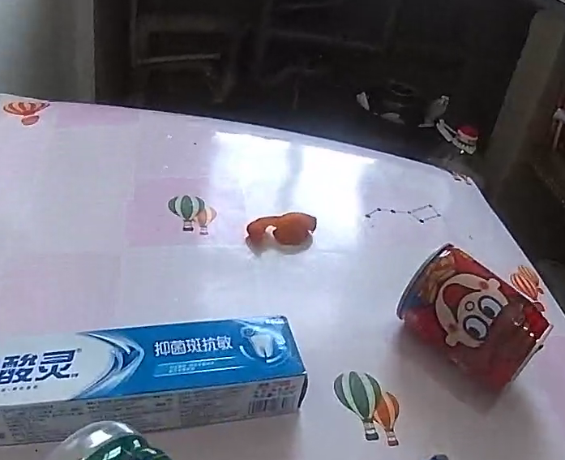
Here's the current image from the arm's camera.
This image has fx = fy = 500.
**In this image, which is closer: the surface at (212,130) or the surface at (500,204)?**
The surface at (212,130).

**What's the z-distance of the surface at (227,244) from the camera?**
Approx. 0.372m.

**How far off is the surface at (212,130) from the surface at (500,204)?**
Approx. 0.793m.

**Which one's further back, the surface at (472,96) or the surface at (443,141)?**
The surface at (472,96).

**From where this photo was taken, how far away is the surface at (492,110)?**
Approx. 1.210m.

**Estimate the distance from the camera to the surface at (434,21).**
Approx. 1.274m.

